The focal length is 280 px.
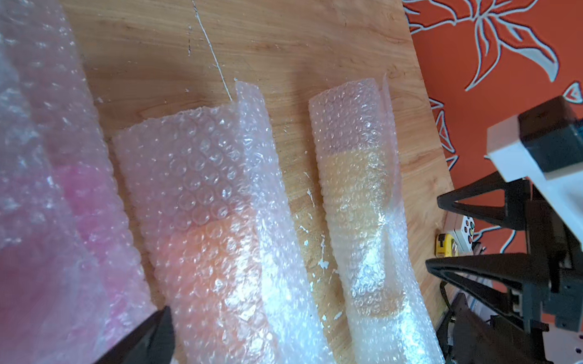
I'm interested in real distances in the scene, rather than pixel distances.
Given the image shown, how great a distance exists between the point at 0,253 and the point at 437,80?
83.4 centimetres

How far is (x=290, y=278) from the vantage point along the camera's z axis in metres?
0.185

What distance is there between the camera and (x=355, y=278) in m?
0.307

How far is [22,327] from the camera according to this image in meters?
0.107

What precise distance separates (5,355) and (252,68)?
0.269 metres

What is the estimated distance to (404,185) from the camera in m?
0.487

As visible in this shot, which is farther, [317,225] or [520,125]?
[317,225]

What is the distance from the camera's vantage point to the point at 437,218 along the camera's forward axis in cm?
55.6

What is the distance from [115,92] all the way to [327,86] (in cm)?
25.9

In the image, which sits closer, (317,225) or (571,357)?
(317,225)

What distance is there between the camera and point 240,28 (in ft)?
0.996

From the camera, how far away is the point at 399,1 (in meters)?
0.634

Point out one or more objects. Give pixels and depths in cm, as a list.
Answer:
- orange goblet [208, 258]: 16.5 cm
- yellow goblet [356, 183]: 29.5 cm

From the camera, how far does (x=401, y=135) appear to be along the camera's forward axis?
0.516m

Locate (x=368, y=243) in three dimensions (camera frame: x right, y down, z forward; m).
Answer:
(0.083, 0.061, 0.297)

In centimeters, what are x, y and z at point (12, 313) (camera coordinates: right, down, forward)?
(-9.4, 4.1, 10.5)

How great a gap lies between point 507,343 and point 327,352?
0.533 feet

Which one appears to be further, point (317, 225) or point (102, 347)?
point (317, 225)
